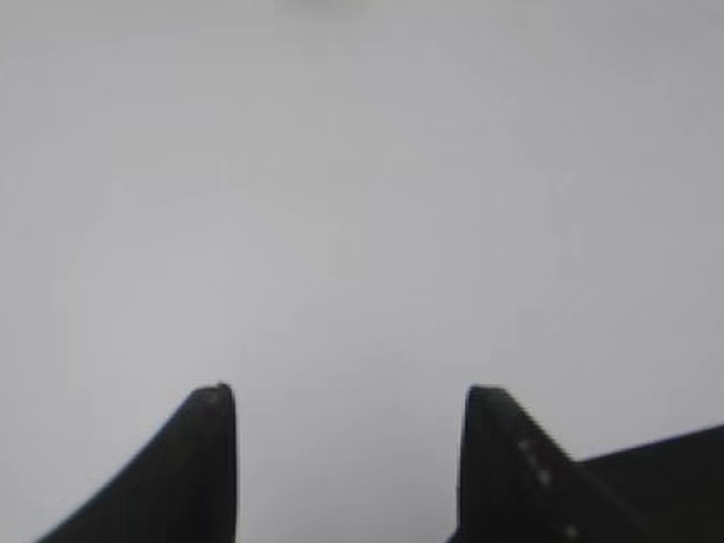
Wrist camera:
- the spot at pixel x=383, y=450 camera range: 33.1 centimeters
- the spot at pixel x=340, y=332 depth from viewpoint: 34.9 centimeters
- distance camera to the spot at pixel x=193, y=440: 9.9 centimeters
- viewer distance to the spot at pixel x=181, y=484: 9.0 centimeters
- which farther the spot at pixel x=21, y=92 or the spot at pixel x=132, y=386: the spot at pixel x=21, y=92
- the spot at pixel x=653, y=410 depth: 34.8 centimeters
